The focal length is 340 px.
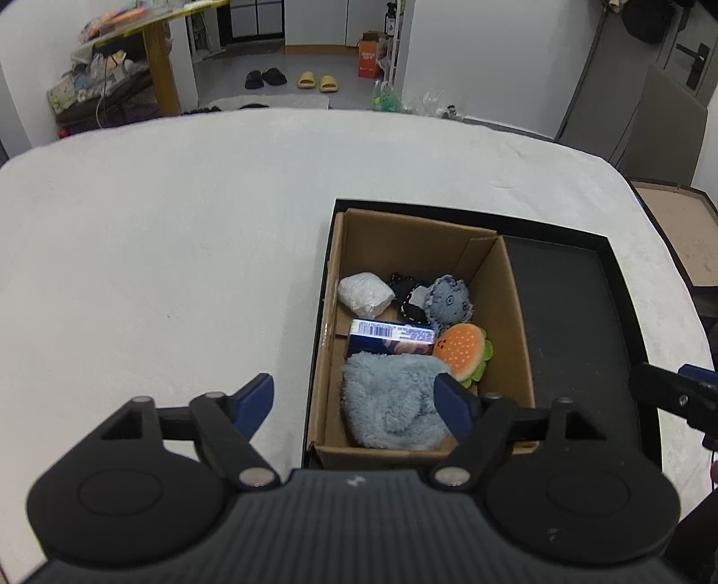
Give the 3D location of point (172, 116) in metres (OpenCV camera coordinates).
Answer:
(-0.667, -0.668, 0.950)

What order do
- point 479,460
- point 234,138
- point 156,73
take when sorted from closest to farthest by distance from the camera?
1. point 479,460
2. point 234,138
3. point 156,73

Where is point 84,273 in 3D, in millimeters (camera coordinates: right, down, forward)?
(-384, -38, 358)

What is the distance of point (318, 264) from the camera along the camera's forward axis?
38.9cm

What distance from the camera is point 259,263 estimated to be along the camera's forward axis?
0.384 metres

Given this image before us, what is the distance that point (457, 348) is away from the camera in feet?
0.944

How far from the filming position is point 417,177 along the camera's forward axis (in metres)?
0.504

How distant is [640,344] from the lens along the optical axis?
0.316m

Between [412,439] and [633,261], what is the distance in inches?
20.76

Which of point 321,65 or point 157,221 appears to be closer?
point 157,221

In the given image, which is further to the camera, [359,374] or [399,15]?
[399,15]

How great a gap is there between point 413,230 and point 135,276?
0.342m

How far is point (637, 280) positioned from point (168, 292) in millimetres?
696

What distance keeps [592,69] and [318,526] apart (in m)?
1.944

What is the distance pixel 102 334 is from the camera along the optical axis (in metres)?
0.313

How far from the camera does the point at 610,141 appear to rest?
1.048 metres

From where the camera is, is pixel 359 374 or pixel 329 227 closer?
pixel 359 374

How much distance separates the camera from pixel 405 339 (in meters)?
0.273

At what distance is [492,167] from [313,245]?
379 mm

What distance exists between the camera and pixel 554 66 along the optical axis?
1.131 meters

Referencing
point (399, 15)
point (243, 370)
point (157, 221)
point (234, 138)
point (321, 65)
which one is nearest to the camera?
point (243, 370)

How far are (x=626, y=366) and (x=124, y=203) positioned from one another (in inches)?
30.96

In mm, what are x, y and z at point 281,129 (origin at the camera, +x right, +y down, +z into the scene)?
(-141, -325, 568)
